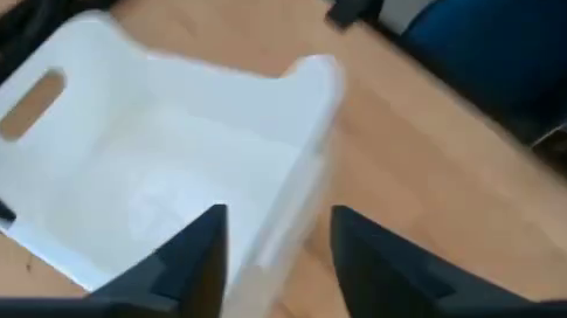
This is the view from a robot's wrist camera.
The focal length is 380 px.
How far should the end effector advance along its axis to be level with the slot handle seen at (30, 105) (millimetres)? Roughly 306 mm ahead of the tips.
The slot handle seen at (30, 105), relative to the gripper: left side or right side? My answer: left.
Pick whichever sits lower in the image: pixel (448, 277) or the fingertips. Pixel (448, 277) is lower in the image.
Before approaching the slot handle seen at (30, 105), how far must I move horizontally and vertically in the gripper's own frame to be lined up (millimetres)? Move the gripper 242 mm to the left and 27 mm down.
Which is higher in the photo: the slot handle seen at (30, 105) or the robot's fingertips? In the photo, the slot handle seen at (30, 105) appears higher than the robot's fingertips.
